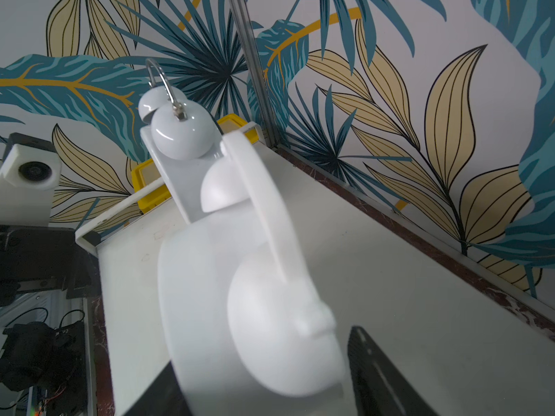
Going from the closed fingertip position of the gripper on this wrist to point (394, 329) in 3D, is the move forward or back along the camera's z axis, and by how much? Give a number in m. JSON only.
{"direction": "forward", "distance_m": 0.033}

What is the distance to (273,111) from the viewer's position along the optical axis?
0.816 m

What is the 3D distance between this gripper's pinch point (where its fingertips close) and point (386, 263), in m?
0.092

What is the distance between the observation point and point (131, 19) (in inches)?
20.64

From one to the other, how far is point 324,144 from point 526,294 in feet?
1.673

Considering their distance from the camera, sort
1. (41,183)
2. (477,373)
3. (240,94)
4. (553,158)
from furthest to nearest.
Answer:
(240,94)
(553,158)
(41,183)
(477,373)

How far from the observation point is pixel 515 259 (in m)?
0.408

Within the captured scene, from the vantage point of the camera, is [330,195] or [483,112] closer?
[330,195]

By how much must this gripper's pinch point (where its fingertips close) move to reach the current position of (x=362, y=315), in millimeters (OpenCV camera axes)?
(49, 9, 41)

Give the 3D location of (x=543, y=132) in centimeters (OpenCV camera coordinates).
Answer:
(33.8, -8.9, 29.7)

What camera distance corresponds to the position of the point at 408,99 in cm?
41.3

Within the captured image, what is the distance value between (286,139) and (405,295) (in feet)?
2.505

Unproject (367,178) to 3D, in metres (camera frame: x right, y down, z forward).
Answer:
(0.234, -0.072, 0.610)

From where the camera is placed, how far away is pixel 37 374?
427 mm

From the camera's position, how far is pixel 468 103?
1.129 feet

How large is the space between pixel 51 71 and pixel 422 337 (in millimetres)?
746

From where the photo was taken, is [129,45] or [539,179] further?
[129,45]

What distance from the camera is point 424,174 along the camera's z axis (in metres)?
0.467

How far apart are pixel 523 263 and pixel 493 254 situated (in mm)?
42

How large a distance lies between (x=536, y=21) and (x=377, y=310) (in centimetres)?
35.4

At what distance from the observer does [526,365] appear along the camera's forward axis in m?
0.108

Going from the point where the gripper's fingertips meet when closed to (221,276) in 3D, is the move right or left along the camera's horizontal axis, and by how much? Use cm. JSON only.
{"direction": "left", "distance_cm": 1.8}

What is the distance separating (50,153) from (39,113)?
45.3 cm

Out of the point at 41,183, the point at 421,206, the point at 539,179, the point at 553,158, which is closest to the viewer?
the point at 41,183

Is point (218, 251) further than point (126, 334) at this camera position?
No

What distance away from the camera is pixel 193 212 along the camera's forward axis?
0.157 m

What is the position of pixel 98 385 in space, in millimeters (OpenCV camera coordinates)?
(-367, 339, 481)
